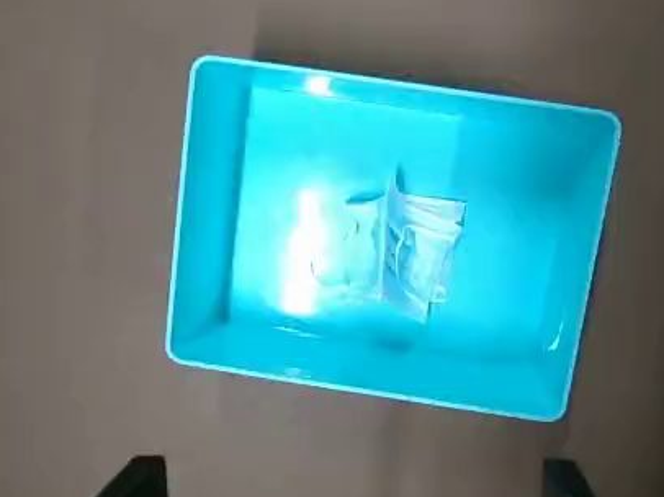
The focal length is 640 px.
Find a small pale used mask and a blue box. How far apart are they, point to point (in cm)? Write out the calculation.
Small pale used mask: at (396, 246), depth ≈ 57.8 cm
Blue box: at (375, 376), depth ≈ 52.8 cm
Difference across the image ≈ 11.1 cm
Depth difference = 57.8 − 52.8 = 5.0 cm
Straight-line distance = √(difference across the image² + depth difference²) = √(11.1² + 5.0²) = 12.2 cm
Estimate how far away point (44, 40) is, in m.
0.572
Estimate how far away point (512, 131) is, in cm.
56.4
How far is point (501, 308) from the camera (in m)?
0.588
